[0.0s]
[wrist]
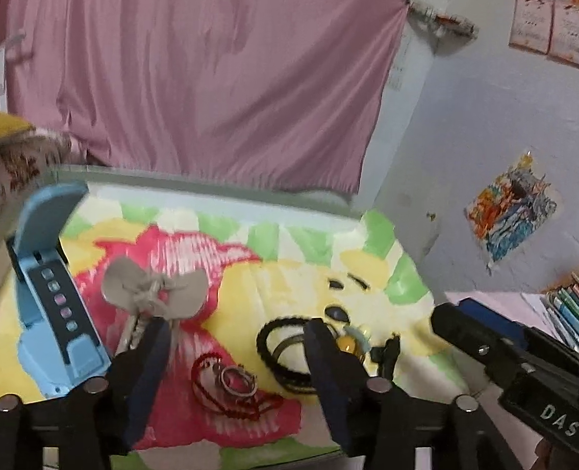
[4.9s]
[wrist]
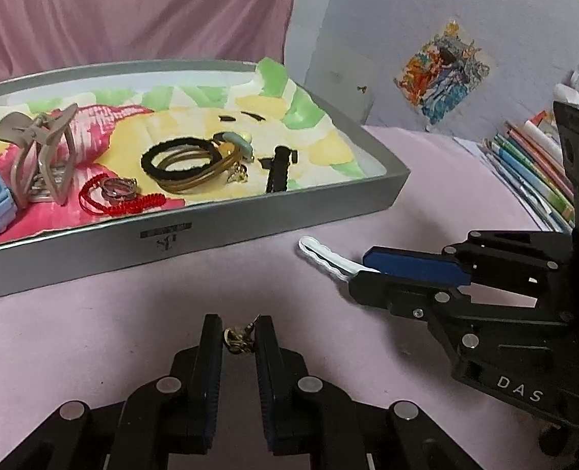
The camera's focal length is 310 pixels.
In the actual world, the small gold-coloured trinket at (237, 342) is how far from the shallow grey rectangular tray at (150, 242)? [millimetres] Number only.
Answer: 57
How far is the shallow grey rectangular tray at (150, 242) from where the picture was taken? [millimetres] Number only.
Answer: 128
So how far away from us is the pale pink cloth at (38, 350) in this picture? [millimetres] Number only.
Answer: 92
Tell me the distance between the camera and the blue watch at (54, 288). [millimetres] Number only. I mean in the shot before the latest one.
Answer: 95
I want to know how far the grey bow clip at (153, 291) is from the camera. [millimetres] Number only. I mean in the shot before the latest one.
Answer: 131
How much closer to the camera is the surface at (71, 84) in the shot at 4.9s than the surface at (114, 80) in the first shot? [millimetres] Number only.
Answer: 684
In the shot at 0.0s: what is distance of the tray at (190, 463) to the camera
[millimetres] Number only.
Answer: 91
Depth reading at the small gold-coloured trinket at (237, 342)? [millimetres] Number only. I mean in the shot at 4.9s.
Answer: 118
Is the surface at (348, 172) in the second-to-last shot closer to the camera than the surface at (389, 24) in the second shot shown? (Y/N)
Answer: N
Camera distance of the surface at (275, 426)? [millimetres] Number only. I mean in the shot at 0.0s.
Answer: 135
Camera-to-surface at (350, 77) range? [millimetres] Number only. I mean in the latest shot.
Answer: 1231
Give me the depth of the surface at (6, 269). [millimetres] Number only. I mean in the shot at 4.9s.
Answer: 89
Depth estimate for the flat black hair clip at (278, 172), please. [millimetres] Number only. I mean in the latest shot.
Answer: 214
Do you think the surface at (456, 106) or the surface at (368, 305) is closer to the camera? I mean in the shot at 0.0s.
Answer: surface at (368, 305)
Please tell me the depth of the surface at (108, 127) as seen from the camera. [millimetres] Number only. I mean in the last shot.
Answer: 210
